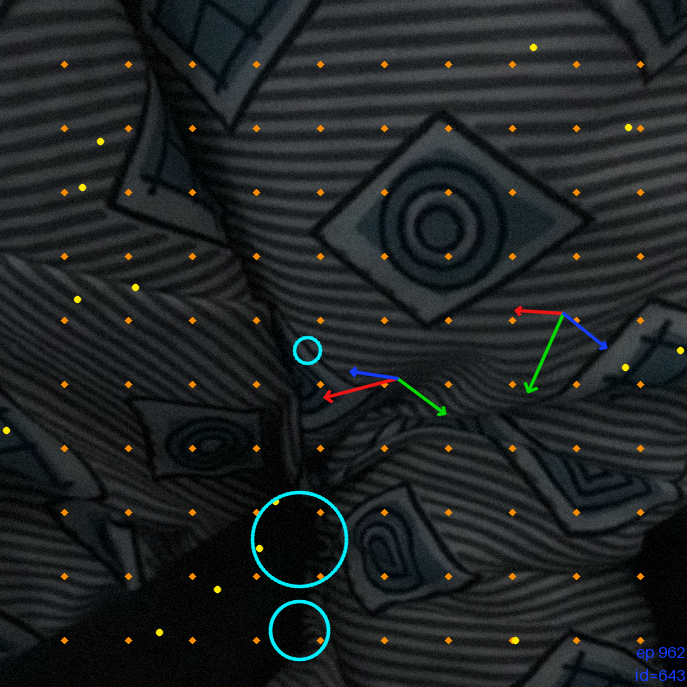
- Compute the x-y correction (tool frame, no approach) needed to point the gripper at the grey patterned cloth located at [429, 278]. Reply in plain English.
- Move 0.8 cm left and 4.2 cm up.
